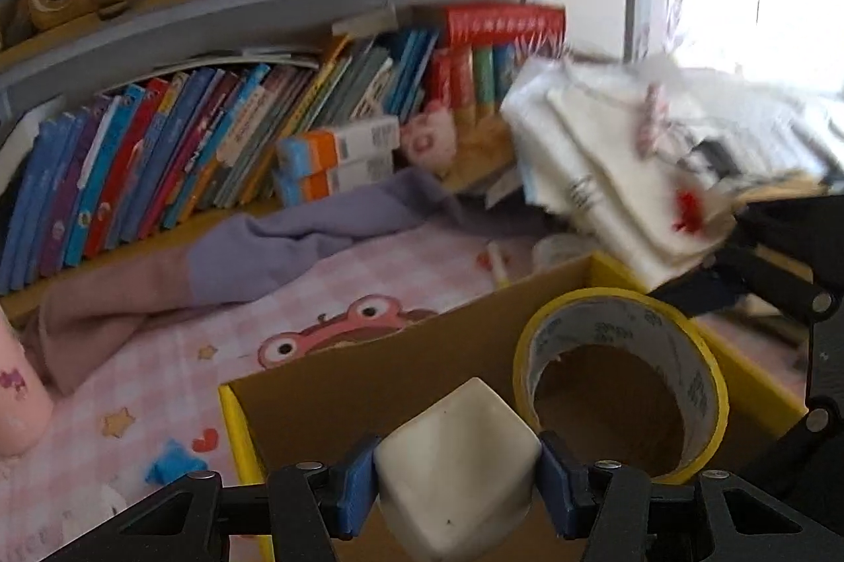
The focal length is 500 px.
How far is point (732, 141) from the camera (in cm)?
50.7
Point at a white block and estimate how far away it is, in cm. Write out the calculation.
Position in the image: (457, 473)
Endpoints: (388, 526), (531, 430)
Apparent size = sqrt((531 - 388)**2 + (526 - 430)**2) = 172 px
Real size ~ 4.8 cm
Distance from the camera = focal length * real size / apparent size = 500 * 4.8 / 172 = 14.0 cm
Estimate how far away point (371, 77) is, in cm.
56.4
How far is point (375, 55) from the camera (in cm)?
55.1
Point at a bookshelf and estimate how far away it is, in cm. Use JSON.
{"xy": [196, 159], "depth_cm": 50.5}
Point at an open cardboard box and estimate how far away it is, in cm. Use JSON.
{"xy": [355, 390], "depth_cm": 26.0}
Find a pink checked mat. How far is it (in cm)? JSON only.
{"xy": [150, 370], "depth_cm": 39.0}
